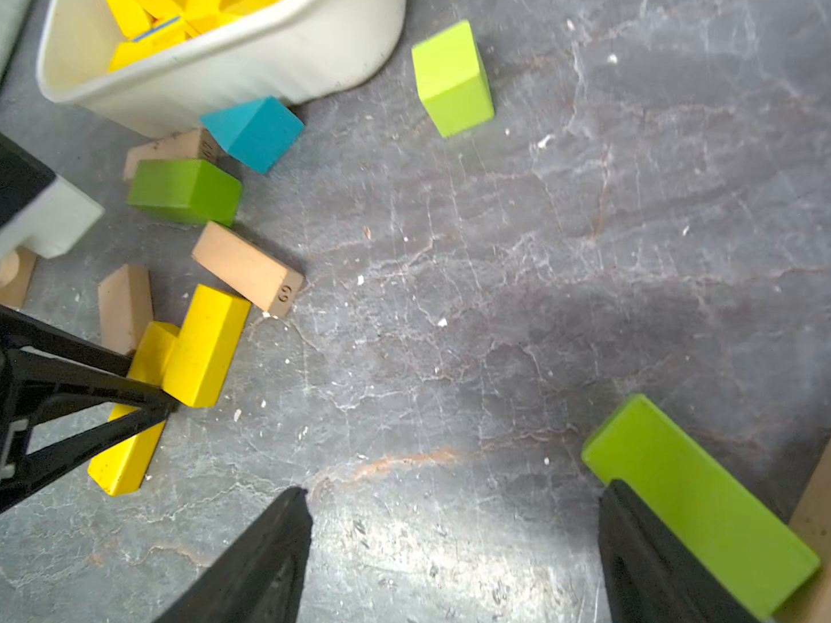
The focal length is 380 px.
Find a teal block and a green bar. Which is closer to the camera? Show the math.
Teal block: pixel (254, 131), depth ≈ 22.5 cm
Green bar: pixel (699, 512), depth ≈ 11.4 cm
Depths: 11.4 < 22.5
Closer: green bar
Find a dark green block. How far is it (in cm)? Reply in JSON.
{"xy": [185, 191], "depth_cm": 22.6}
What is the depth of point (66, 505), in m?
0.25
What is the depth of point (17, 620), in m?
0.25
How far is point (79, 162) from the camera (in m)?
0.33
